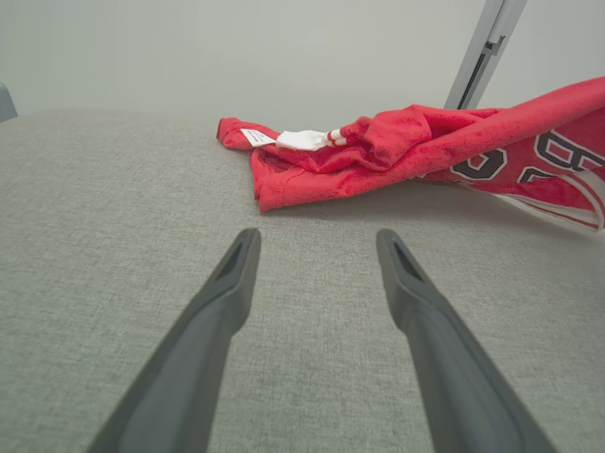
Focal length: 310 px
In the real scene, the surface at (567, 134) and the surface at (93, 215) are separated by 330mm, point to point.
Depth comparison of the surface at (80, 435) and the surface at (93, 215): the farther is the surface at (93, 215).
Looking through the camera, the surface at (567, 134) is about 196mm away.
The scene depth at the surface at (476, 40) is 530mm.
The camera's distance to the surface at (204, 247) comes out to 203mm.
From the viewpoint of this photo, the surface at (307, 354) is 157mm away.
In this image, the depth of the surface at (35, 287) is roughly 170mm.
